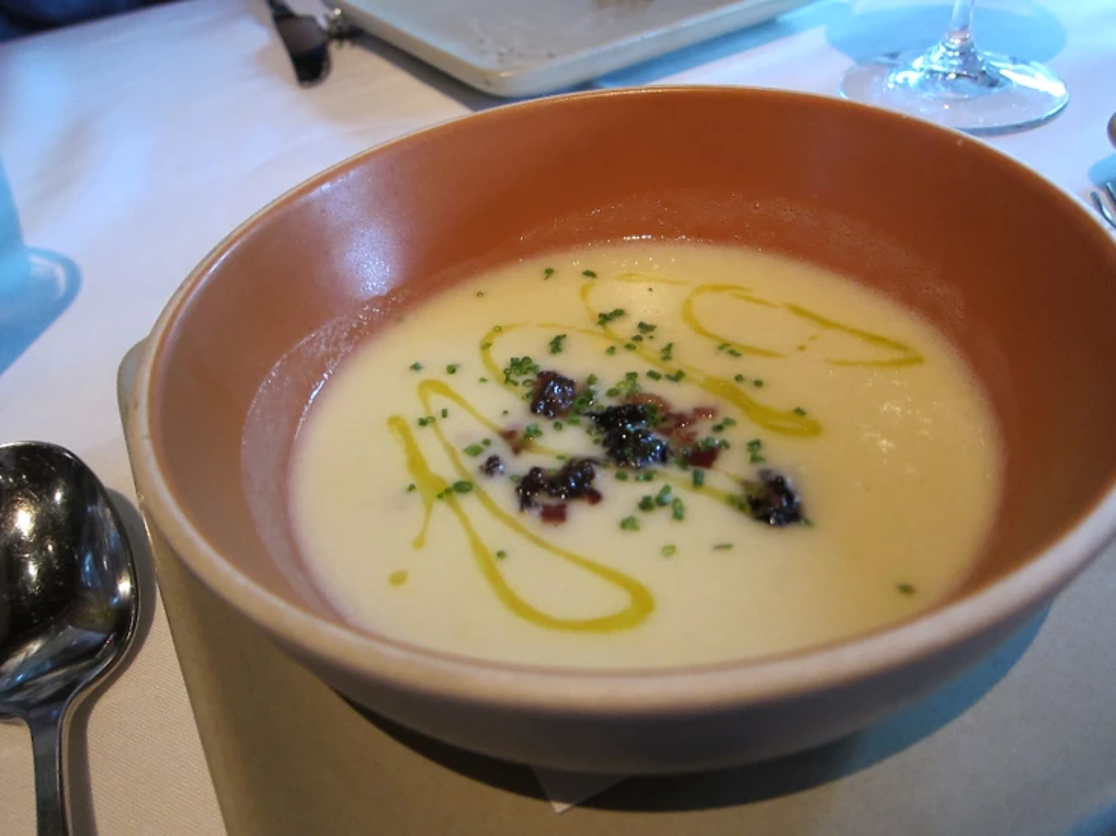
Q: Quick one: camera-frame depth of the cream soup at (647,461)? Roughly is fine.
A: 258 mm
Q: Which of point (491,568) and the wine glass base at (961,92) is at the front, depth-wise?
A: point (491,568)
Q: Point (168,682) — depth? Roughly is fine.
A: 227 mm
